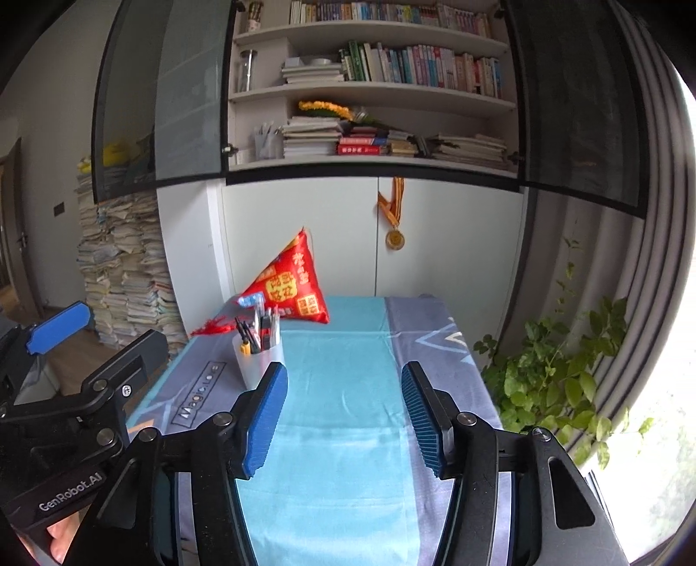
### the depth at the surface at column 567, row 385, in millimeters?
468 mm.

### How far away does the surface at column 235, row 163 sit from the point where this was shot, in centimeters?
80.3 cm.

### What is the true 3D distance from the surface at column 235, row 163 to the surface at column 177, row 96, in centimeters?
35.3 cm.

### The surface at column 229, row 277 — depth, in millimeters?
914 mm.

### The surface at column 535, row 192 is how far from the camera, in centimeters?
72.7 cm.

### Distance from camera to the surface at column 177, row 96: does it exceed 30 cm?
Yes.

